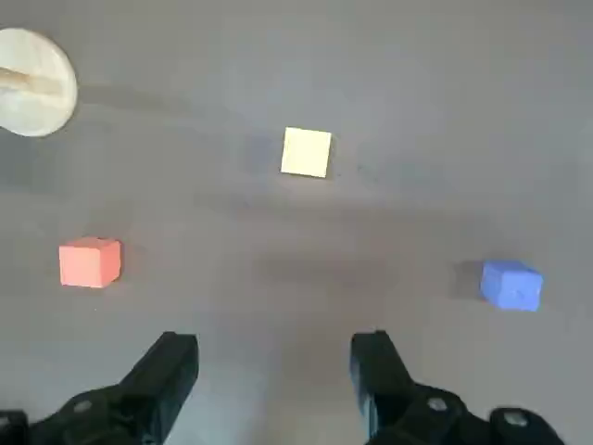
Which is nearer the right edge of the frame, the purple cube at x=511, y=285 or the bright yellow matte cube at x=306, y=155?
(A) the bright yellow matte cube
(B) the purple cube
(B) the purple cube
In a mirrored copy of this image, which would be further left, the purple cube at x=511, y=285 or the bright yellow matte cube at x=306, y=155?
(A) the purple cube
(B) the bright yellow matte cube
(A) the purple cube
